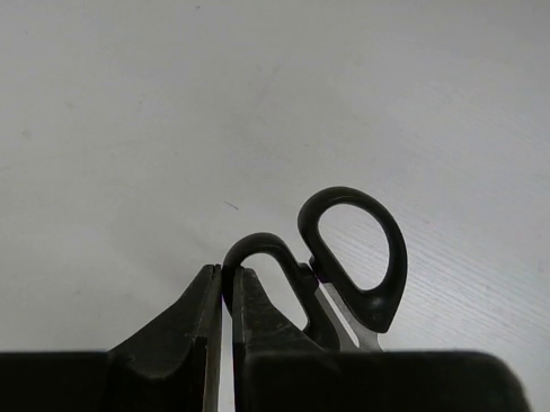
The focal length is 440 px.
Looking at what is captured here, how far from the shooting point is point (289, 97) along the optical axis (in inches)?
12.13

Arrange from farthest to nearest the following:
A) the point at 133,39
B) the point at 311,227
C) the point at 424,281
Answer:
the point at 133,39 > the point at 424,281 > the point at 311,227

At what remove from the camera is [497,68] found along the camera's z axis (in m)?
0.322

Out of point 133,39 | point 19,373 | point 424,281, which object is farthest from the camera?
point 133,39

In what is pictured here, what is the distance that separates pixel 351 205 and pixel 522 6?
7.96 inches

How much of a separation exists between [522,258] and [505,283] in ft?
0.067

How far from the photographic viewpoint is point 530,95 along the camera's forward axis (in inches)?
12.55

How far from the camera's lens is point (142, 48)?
0.310 meters

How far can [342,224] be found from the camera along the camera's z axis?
0.292m

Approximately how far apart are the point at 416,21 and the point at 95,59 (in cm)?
22.9

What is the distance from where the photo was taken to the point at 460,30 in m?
0.326

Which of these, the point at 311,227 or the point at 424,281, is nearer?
the point at 311,227

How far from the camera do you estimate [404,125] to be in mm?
309

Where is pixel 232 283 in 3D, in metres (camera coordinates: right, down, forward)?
(-0.013, 0.025, 0.138)

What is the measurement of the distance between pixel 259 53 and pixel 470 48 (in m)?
0.149

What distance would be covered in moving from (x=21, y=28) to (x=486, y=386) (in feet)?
1.203

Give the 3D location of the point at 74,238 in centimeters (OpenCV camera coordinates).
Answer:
(-13.2, 2.1, 28.1)

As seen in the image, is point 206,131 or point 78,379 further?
point 206,131

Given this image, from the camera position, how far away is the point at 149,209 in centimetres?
28.7

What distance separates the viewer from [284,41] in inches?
12.47

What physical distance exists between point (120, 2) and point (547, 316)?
1.182ft

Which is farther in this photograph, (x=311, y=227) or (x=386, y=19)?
(x=386, y=19)

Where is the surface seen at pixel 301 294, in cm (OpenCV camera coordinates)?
(0.9, 3.0, 14.8)
